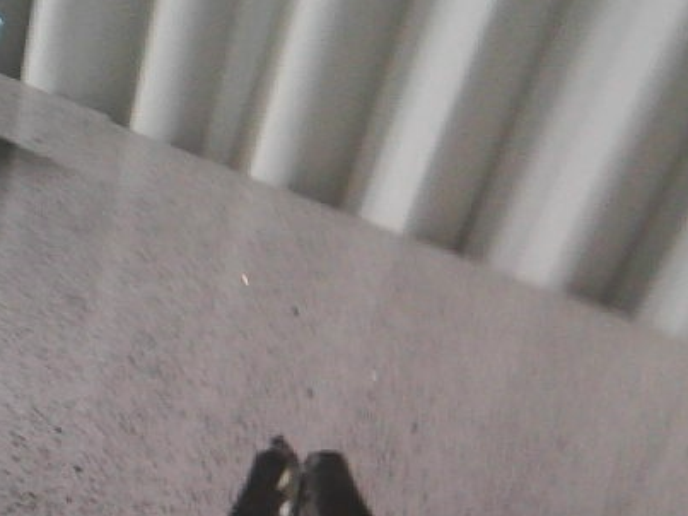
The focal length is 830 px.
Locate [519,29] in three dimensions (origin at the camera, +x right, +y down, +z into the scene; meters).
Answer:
(0.137, -0.178, 0.669)

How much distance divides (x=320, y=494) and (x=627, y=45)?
619 mm

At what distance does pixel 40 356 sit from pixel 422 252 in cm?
36.6

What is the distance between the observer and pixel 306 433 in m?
0.421

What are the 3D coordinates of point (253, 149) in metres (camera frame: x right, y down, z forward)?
(-0.084, -0.101, 0.775)

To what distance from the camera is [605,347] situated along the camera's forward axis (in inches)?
24.88

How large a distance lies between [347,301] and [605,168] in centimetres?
24.6

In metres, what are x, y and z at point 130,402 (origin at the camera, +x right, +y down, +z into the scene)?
(-0.104, 0.070, 0.399)

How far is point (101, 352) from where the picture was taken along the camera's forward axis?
0.430m

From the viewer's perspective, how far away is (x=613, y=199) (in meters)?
0.685

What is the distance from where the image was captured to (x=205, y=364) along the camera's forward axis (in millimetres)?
449

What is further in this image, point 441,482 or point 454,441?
point 454,441

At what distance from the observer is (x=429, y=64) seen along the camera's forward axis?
689 mm

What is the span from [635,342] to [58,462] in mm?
465

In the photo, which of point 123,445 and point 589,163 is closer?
point 123,445

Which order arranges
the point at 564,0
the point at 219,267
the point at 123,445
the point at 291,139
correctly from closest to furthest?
the point at 123,445, the point at 219,267, the point at 564,0, the point at 291,139

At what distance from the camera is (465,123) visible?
69.7cm

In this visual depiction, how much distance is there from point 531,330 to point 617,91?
0.195 m

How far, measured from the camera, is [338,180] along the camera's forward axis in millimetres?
769

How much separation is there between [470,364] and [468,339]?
3.6cm

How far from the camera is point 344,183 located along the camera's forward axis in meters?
0.772

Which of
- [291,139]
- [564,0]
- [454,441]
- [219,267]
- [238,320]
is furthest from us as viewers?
[291,139]

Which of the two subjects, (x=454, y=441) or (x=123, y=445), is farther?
(x=454, y=441)
